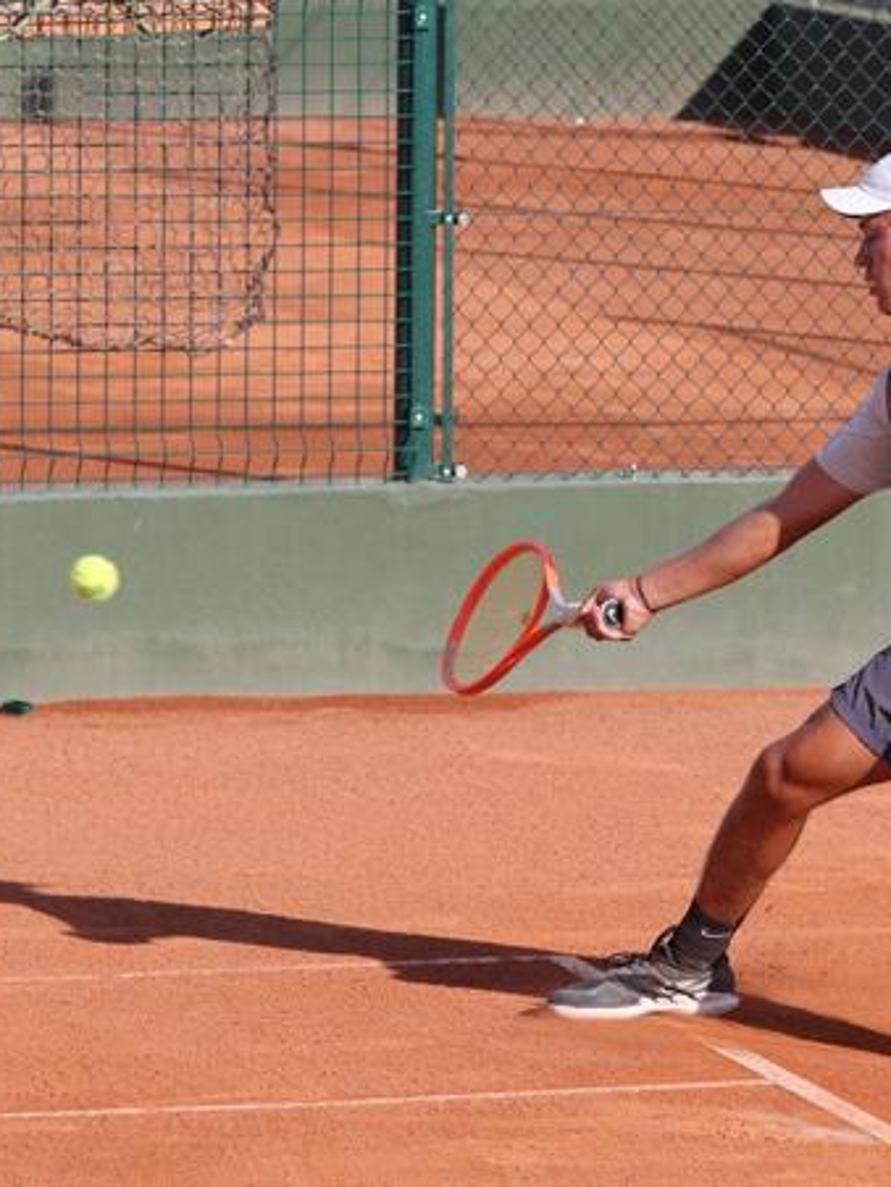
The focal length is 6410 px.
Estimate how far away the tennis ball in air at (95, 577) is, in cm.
1943.7
